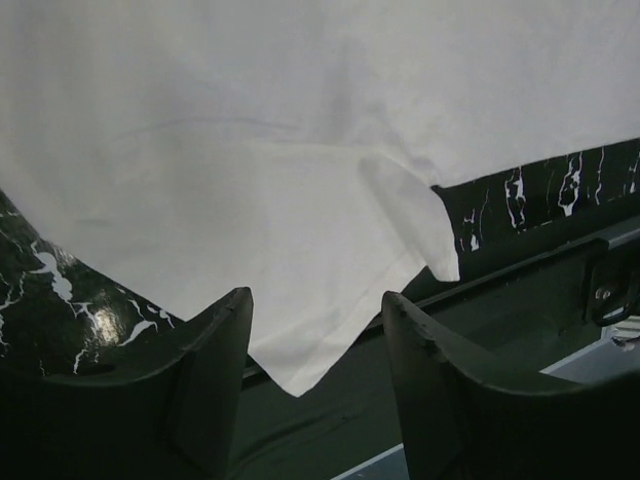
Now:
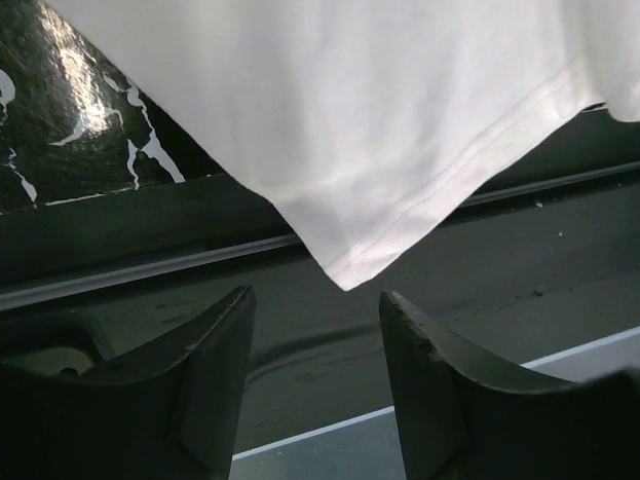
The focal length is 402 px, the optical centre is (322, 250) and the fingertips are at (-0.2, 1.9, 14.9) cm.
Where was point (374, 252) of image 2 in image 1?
[311, 370]
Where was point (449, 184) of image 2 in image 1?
[351, 322]
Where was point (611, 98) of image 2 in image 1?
[430, 263]
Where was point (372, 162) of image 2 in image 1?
[301, 319]
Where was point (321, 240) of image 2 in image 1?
[276, 367]
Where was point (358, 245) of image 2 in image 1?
[300, 367]
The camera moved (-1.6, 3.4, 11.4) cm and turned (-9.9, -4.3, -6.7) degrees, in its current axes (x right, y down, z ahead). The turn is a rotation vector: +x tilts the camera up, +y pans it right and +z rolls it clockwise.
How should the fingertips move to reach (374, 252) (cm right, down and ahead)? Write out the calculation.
In image 1: (311, 370)
Lens distortion: small
With the camera's turn undone = (311, 370) rotated by (9.9, 4.3, 6.7) degrees = (332, 297)
Disparity in y = 297 − 252 = 45 px
Pixels from centre = 297 − 250 = 47 px
Depth = (focal length × move down − pixels from centre × move ahead) ÷ disparity = (402 × 3.4 − 47 × 11.4) ÷ 45 = (1366.8 − 535.8) ÷ 45 = 831 ÷ 45 = 18.5 cm
Right of the camera = (x − centre x) × depth ÷ focal length = (374 − 322) × 18.5 ÷ 402 = 2.4 cm
Down from the camera = (y − centre y) × depth ÷ focal length = (252 − 250) × 18.5 ÷ 402 = 0.1 cm
Offset = (right, down, depth) − fingertips = (2.4, 0.1, 18.5) − (-0.2, 1.9, 14.9) = (2.6, -1.8, 3.6) cm
If I closed now, would that point be between the fingertips? no
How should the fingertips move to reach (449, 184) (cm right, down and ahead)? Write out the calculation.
In image 1: (351, 322)
Lens distortion: small
With the camera's turn undone = (351, 322) rotated by (9.9, 4.3, 6.7) degrees = (376, 257)
Disparity in x = 376 − 449 = -73 px
Pixels from centre = 376 − 322 = 54 px
Depth = (focal length × move right − pixels from centre × move ahead) ÷ disparity = (402 × (-1.6) − 54 × 11.4) ÷ (-73) = (-643.2 − 615.6) ÷ (-73) = -1258.8 ÷ (-73) = 17.2 cm
Right of the camera = (x − centre x) × depth ÷ focal length = (449 − 322) × 17.2 ÷ 402 = 5.4 cm
Down from the camera = (y − centre y) × depth ÷ focal length = (184 − 250) × 17.2 ÷ 402 = -2.8 cm
Offset = (right, down, depth) − fingertips = (5.4, -2.8, 17.2) − (-0.2, 1.9, 14.9) = (5.6, -4.7, 2.3) cm
If I closed now, would that point be between the fingertips? no
